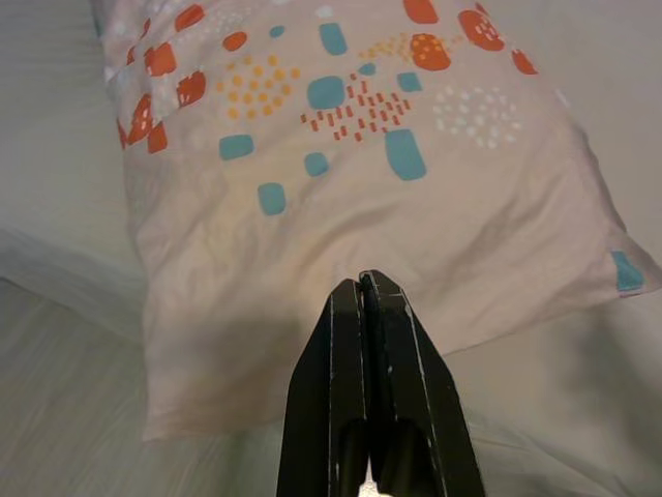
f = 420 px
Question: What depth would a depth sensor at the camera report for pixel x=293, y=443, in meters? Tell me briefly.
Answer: Depth: 0.065 meters.

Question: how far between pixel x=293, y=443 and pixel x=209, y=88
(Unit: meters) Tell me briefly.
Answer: 0.283 meters or so.

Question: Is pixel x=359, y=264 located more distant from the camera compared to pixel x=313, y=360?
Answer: yes

